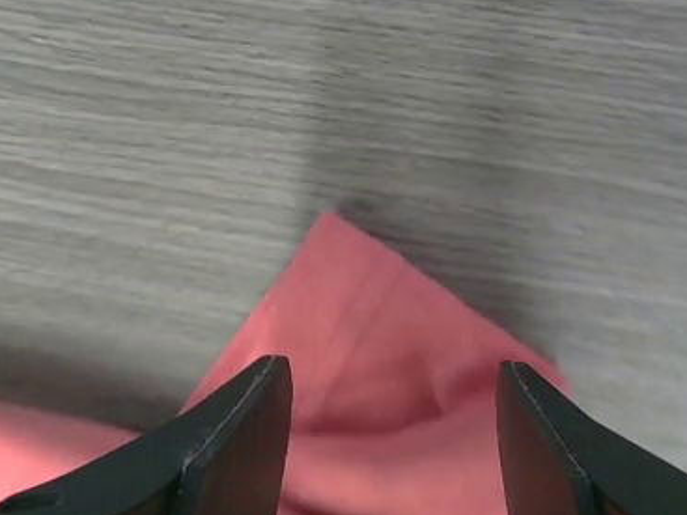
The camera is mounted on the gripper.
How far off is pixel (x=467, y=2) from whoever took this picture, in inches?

~6.5 in

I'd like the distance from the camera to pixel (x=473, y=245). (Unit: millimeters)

~172 mm

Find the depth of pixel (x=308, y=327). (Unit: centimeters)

~17.6 cm

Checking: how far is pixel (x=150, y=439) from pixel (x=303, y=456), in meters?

~0.077 m

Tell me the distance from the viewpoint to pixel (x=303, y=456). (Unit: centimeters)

~17.1 cm

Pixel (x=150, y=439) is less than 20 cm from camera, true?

yes

